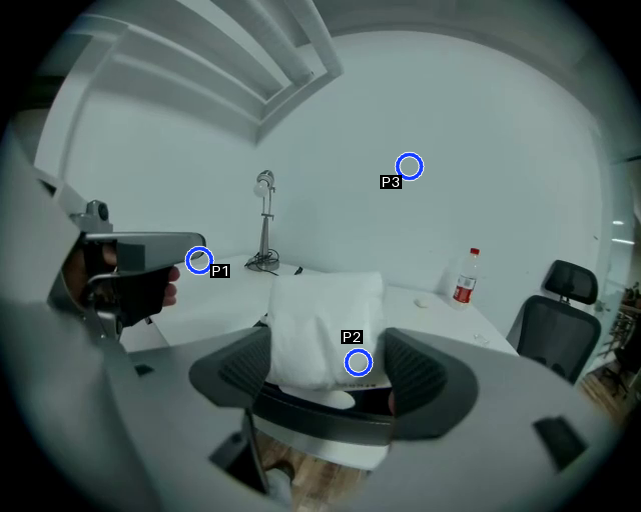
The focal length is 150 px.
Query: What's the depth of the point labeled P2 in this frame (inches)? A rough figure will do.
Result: 3 inches
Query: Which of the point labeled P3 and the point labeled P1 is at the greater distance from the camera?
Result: The point labeled P1
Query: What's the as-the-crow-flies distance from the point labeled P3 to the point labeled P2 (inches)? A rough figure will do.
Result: 28 inches
